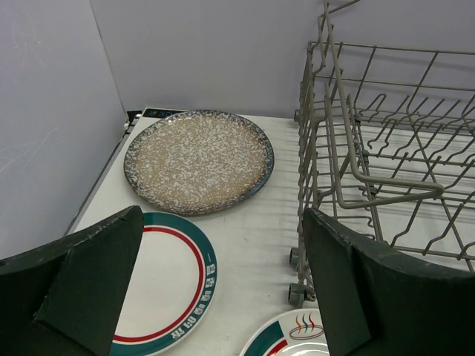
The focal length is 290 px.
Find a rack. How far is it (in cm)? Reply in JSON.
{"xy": [387, 152], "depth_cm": 55.8}
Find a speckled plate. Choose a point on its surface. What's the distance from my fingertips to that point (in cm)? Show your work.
Where the fingertips would meet: at (221, 213), depth ~ 14.9 cm
Speckled plate: at (197, 162), depth ~ 54.3 cm
Ahead = object depth - fingertip depth = 54.3 - 14.9 = 39.4 cm
Right of the fingertips ~ -5.9 cm
Down from the fingertips ~ -5.0 cm
Straight-line distance = sqrt(ahead**2 + right**2 + down**2) = sqrt(39.4**2 + (-5.9)**2 + (-5.0)**2) = 40.2 cm
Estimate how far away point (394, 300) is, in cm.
6.4
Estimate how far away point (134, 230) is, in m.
0.138
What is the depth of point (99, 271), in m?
0.103
